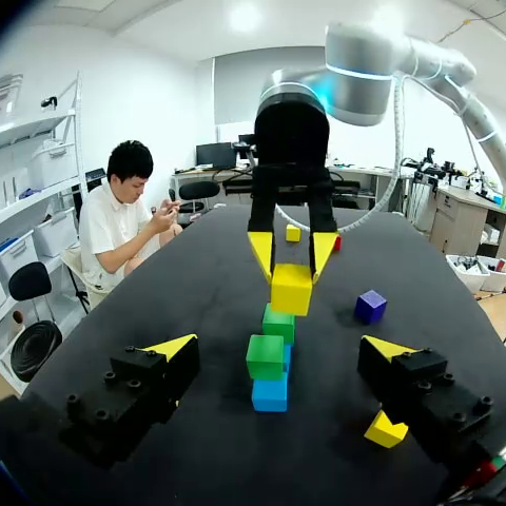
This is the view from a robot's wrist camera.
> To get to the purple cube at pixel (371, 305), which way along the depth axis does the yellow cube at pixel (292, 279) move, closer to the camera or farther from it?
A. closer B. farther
B. farther
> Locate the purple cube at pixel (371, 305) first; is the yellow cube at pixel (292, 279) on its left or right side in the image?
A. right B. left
B. left
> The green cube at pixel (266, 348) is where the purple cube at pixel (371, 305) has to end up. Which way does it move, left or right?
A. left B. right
A. left
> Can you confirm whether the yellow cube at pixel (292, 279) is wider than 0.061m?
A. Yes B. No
B. No
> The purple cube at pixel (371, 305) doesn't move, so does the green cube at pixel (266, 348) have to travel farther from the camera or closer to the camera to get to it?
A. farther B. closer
A. farther
